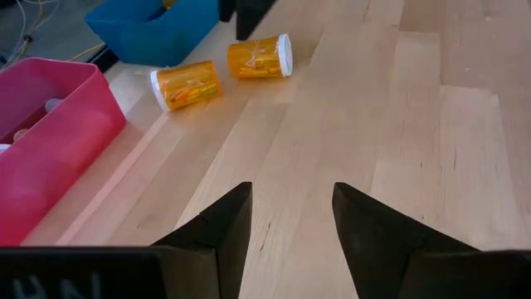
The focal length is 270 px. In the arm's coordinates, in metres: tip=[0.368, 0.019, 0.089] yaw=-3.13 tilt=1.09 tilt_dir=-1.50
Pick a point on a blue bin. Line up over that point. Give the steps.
Blue bin: at (152, 36)
Spot straight below the gripper: (299, 278)
Offset right in the image ≈ -0.160 m
Offset up in the image ≈ 0.275 m
Image right, in the arm's axes = (cos(yaw), sin(yaw)) = (cos(-3.13), sin(-3.13)) = (-1.000, -0.012)
Image up, in the arm's axes = (-sin(yaw), cos(yaw)) = (0.012, -1.000)
Move = offset right × image right + offset up × image up = -0.160 × (-1.000, -0.012) + 0.275 × (0.012, -1.000) = (0.163, -0.273) m
Goal = tip + move = (0.368, 0.019) + (0.163, -0.273) = (0.531, -0.254) m
Length of the move = √(0.163² + (-0.273)²) = 0.318 m
Already lined up (within 0.02 m)? 0.318 ≥ 0.02, so no
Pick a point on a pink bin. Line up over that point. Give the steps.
Pink bin: at (45, 161)
Spot straight below the gripper: (299, 278)
Offset right in the image ≈ -0.214 m
Offset up in the image ≈ 0.092 m
Image right, in the arm's axes = (cos(yaw), sin(yaw)) = (cos(-3.13), sin(-3.13)) = (-1.000, -0.012)
Image up, in the arm's axes = (-sin(yaw), cos(yaw)) = (0.012, -1.000)
Move = offset right × image right + offset up × image up = -0.214 × (-1.000, -0.012) + 0.092 × (0.012, -1.000) = (0.215, -0.089) m
Goal = tip + move = (0.368, 0.019) + (0.215, -0.089) = (0.583, -0.070) m
Length of the move = √(0.215² + (-0.089)²) = 0.233 m
Already lined up (within 0.02 m)? 0.233 ≥ 0.02, so no
